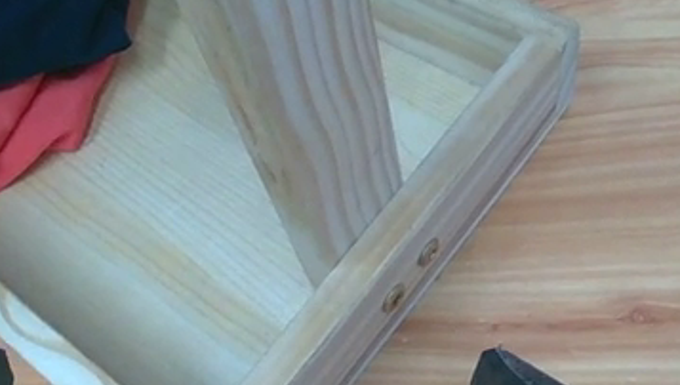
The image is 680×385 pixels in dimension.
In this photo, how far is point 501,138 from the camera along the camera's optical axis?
1.064 feet

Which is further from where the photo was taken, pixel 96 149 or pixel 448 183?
pixel 96 149

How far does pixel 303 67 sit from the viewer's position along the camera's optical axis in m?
0.218

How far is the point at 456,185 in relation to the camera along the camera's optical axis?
1.017 ft

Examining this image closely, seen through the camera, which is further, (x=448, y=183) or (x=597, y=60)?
(x=597, y=60)

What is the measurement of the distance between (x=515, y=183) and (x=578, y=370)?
0.087 meters

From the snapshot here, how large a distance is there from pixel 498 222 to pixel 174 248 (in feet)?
0.471

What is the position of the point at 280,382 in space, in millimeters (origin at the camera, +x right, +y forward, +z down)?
(-21, 277, 65)

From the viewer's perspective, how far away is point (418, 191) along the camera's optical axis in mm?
304

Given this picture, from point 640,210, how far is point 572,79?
62mm

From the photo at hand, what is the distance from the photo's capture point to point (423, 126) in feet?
1.241

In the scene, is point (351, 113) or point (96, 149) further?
point (96, 149)

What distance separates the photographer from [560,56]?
33.2 centimetres

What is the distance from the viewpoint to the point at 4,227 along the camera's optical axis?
0.391 meters

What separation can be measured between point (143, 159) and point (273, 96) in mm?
202

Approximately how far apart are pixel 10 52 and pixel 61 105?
3.6cm

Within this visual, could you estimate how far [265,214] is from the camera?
0.370 m

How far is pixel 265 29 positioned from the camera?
19.6 cm

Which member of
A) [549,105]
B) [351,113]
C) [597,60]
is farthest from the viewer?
[597,60]

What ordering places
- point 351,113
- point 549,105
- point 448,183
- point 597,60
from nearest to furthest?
point 351,113 < point 448,183 < point 549,105 < point 597,60

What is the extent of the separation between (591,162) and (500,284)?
69mm

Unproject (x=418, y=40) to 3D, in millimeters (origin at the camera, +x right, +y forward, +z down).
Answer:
(35, 391, -69)

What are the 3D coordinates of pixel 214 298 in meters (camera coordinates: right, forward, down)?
(-0.055, 0.352, 0.046)
